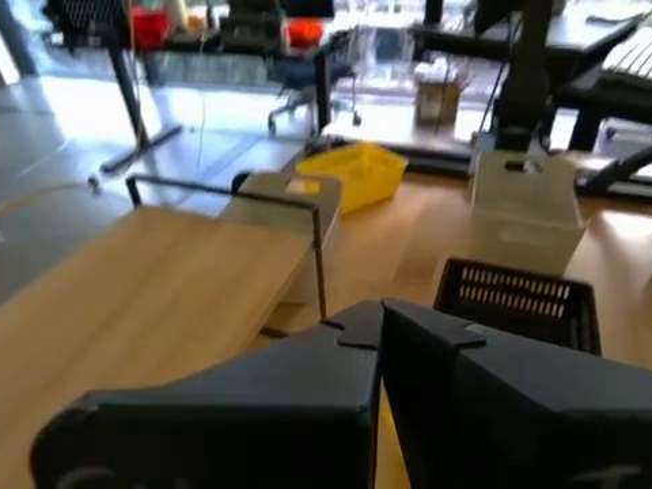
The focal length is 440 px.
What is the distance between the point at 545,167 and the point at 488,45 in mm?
431

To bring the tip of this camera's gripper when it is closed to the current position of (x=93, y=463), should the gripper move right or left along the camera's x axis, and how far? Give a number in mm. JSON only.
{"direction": "left", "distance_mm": 32}

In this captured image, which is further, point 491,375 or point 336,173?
point 336,173

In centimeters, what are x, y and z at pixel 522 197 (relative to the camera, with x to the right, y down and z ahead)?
(33.4, -8.0, 73.7)

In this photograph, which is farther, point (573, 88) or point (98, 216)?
point (98, 216)

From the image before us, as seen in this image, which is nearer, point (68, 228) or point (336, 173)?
point (336, 173)

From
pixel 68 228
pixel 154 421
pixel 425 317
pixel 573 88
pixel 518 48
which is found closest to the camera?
pixel 154 421

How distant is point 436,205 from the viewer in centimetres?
76.9

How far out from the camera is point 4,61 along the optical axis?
3631 mm

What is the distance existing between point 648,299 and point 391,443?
0.398 metres

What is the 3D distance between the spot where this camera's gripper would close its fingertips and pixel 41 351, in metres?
0.302

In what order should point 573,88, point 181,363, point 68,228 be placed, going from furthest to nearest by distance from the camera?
point 68,228, point 573,88, point 181,363

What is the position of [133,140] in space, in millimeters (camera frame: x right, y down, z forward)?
(-1218, -659, 2811)

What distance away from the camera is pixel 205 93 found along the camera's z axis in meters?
3.541

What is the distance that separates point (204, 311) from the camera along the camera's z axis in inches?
13.44

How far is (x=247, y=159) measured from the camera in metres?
2.508

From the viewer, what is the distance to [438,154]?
871mm

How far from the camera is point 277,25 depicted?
248.5cm

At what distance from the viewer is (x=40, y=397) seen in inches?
11.10

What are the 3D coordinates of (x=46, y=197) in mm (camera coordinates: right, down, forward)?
(-1396, -234, 2217)

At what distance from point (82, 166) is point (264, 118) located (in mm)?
1194

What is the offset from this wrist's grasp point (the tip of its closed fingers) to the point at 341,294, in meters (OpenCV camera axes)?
(0.008, 0.045, 0.467)

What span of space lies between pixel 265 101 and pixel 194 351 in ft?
10.863

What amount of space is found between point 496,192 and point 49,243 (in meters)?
1.872

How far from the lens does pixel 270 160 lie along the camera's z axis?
2.484m

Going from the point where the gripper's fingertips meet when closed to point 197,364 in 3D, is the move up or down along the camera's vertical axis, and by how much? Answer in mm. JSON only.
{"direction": "down", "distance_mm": 61}

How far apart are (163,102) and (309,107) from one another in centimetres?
116.2
